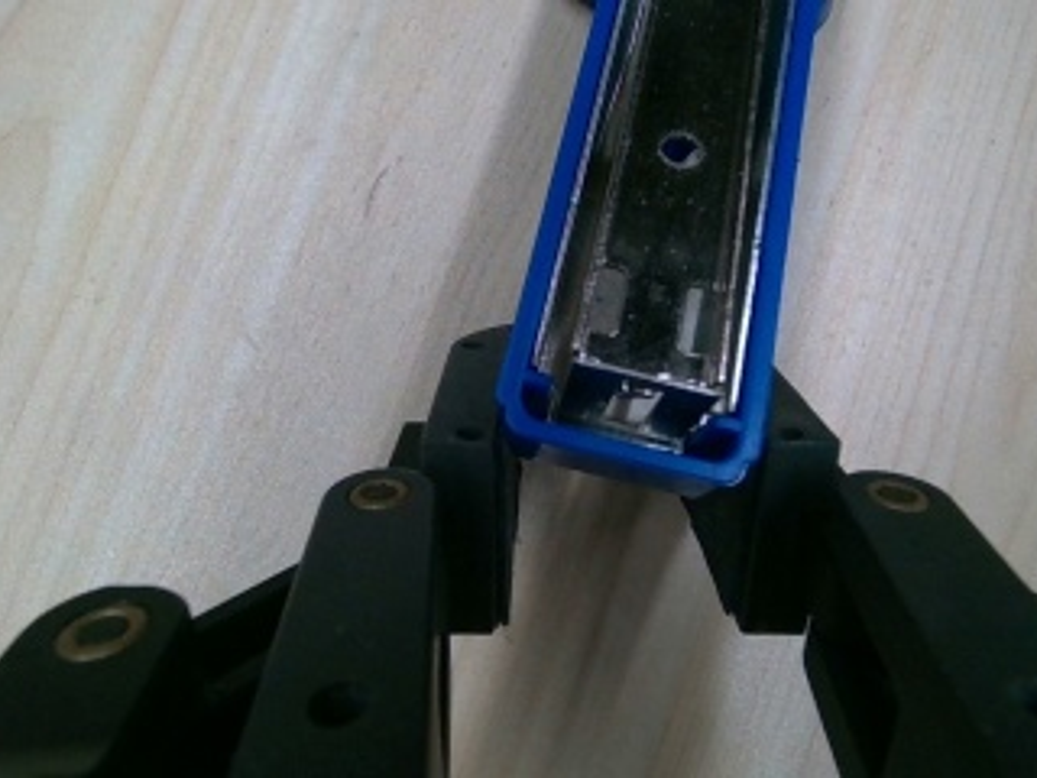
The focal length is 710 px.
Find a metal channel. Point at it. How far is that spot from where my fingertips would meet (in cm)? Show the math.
Where the fingertips would meet: pixel (617, 401), depth ≈ 11.2 cm
Metal channel: pixel (646, 309), depth ≈ 6.6 cm
Forward = object depth − fingertip depth = 6.6 − 11.2 = -4.6 cm
Right of the fingertips ≈ -0.1 cm
Down from the fingertips ≈ -0.9 cm
Straight-line distance = √(forward² + right² + down²) = √((-4.6)² + (-0.1)² + (-0.9)²) = 4.7 cm
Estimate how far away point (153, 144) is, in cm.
11.9
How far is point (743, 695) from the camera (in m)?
0.107
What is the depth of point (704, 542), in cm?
9.5
